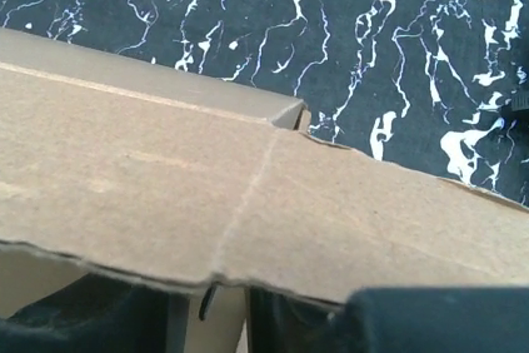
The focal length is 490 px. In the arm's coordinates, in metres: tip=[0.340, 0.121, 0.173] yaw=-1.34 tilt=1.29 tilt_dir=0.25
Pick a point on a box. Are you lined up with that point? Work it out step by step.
Box: at (18, 163)
Where the gripper would land if lowered vertically: (236, 296)
Offset right in the picture ~ -0.024 m
Offset up in the picture ~ -0.015 m (measured parallel to the ground, though from here the point appears above the landing spot)
Picture right, in the arm's axes = (cos(yaw), sin(yaw)) = (cos(-1.34), sin(-1.34)) = (0.229, -0.973)
Picture up, in the arm's axes = (-sin(yaw), cos(yaw)) = (0.973, 0.229)
Move = offset right * picture right + offset up * picture up = -0.024 * (0.229, -0.973) + (-0.015) * (0.973, 0.229) = (-0.020, 0.020) m
Target = tip + move = (0.340, 0.121) + (-0.020, 0.020) = (0.320, 0.141) m
Length of the move = sqrt((-0.020)**2 + 0.020**2) = 0.028 m
Lined up (within 0.02 m)? 0.028 >= 0.02, so no
